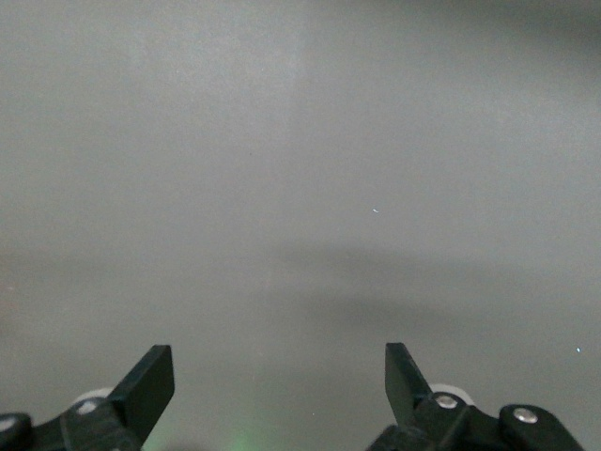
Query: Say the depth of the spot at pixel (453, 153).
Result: 51.1 cm
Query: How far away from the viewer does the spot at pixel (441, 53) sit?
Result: 48.1 cm
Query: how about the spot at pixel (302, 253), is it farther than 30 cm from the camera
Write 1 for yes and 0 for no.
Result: 1
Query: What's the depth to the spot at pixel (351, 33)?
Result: 47.3 cm
